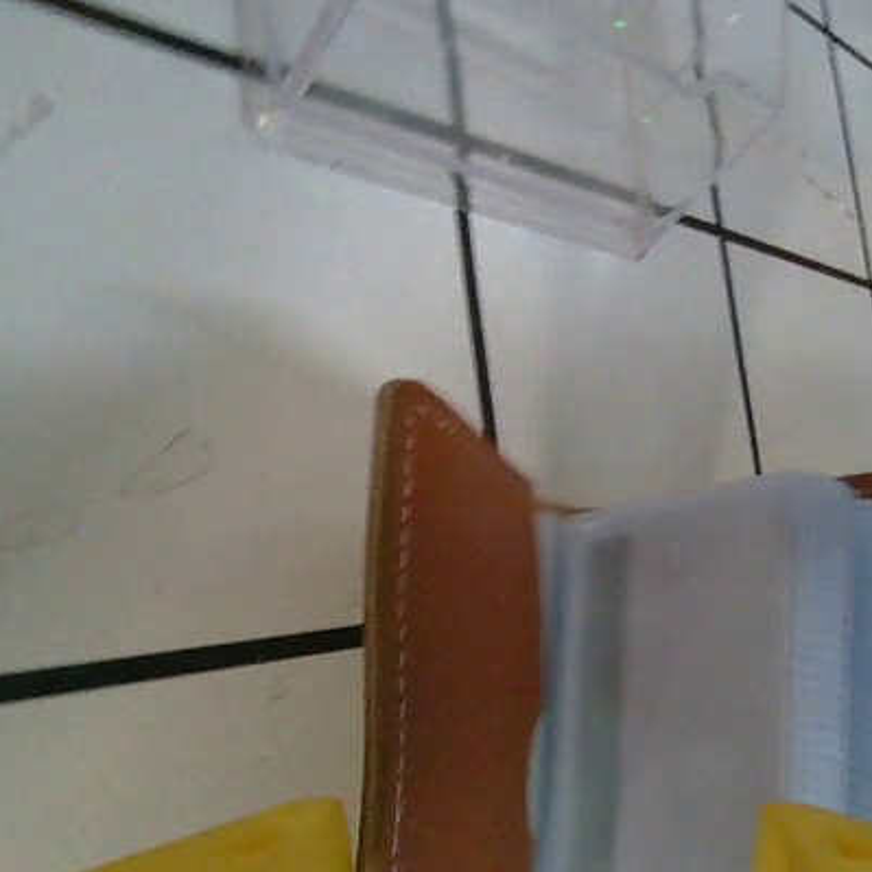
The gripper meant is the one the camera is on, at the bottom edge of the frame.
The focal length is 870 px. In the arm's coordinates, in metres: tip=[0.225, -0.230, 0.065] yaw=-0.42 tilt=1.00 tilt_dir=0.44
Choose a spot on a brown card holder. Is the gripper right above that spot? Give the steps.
Brown card holder: pixel (455, 864)
Spot straight below the gripper: (430, 829)
Gap right in the image: about 0.007 m
Gap up in the image: about -0.005 m
Image right, in the arm's axes = (cos(yaw), sin(yaw)) = (cos(-0.42), sin(-0.42)) = (0.913, -0.408)
Image up, in the arm's axes = (-sin(yaw), cos(yaw)) = (0.408, 0.913)
Move = gap right * image right + gap up * image up = 0.007 * (0.913, -0.408) + (-0.005) * (0.408, 0.913) = (0.004, -0.007) m
Target = tip + move = (0.225, -0.230) + (0.004, -0.007) = (0.229, -0.237) m
Length of the move = sqrt(0.004^2 + (-0.007)^2) = 0.008 m
Lined up (within 0.02 m)? 0.008 < 0.02, so yes
